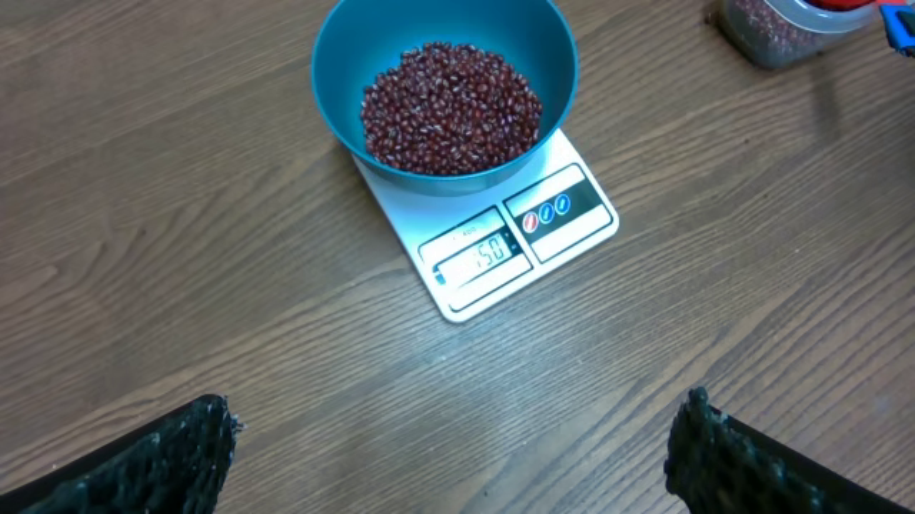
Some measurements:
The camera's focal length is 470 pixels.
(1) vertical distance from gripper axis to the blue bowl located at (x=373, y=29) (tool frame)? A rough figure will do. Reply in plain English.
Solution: Just 7 centimetres up.
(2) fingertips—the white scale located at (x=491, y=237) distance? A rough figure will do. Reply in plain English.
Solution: 25 centimetres away.
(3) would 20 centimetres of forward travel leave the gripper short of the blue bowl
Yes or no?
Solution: yes
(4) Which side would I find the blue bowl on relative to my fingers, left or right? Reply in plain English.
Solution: Easy: left.
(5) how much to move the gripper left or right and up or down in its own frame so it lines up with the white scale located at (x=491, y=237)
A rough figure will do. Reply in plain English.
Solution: It's 2 centimetres right and 7 centimetres down in the gripper's frame.
